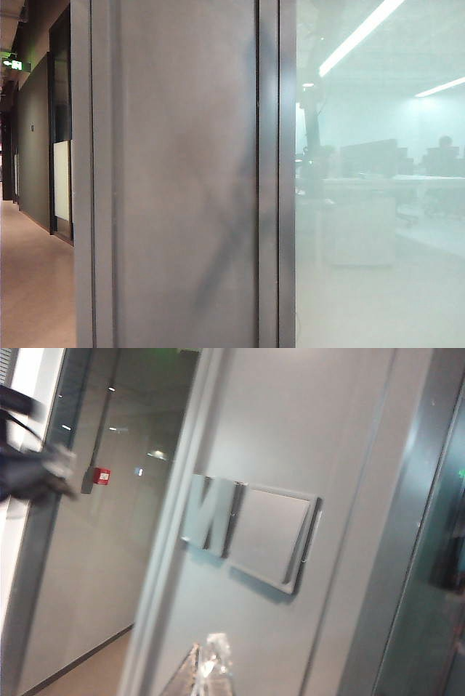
Laterally, the switch plate at [251, 533] lies away from the gripper tips by 19 mm right.
The distance from the camera to the switch plate at [251, 533] is 318 mm.
